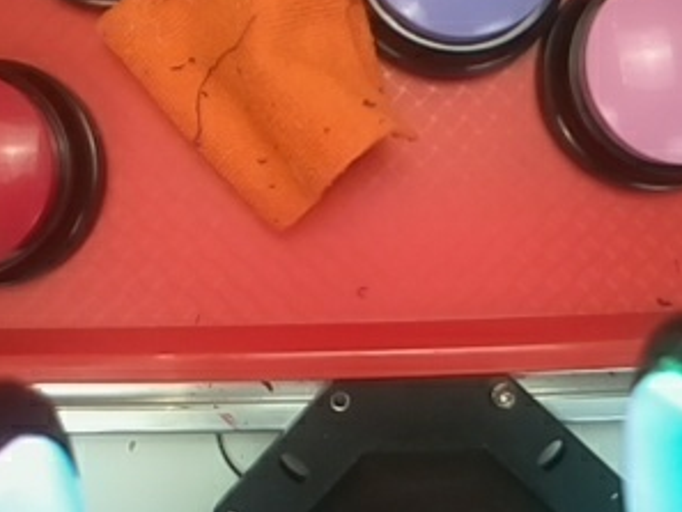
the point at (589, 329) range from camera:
27.6 cm
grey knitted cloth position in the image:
not in frame
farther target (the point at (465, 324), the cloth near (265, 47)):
the point at (465, 324)
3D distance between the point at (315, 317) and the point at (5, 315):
11.3 cm
